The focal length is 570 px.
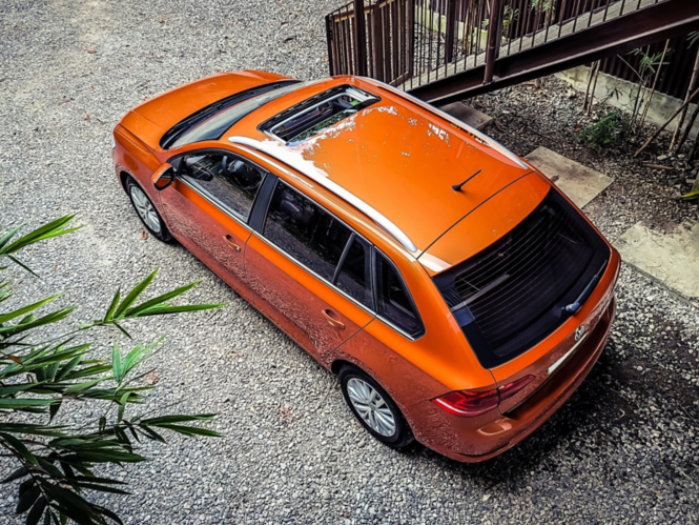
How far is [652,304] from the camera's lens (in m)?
4.45

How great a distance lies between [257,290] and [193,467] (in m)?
1.23

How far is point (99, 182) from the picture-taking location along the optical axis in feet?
19.8

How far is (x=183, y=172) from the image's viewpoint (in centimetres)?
436

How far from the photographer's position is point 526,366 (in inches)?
117

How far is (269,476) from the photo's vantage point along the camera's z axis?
3.70 meters

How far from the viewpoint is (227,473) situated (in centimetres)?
373

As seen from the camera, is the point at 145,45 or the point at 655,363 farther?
the point at 145,45

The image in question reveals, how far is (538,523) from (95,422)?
2974 mm

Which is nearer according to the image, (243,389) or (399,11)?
(243,389)

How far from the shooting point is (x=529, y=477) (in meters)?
3.57

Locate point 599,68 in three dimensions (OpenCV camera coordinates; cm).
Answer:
(277, -215, 627)

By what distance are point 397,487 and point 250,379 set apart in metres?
1.32

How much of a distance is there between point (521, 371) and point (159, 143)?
133 inches

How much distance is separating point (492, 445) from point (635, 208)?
3138mm

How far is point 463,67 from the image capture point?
17.6 feet

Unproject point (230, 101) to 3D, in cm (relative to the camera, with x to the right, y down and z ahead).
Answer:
(-107, -145, 518)

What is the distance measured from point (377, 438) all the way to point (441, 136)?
201 cm

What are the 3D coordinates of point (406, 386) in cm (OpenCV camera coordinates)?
(32, 69, 321)

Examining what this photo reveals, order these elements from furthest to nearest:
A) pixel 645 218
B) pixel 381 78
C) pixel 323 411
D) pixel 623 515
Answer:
pixel 381 78, pixel 645 218, pixel 323 411, pixel 623 515

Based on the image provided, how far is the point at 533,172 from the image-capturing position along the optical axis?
3475mm

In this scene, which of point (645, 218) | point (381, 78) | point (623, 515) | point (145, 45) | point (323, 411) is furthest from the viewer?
point (145, 45)

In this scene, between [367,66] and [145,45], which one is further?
[145,45]
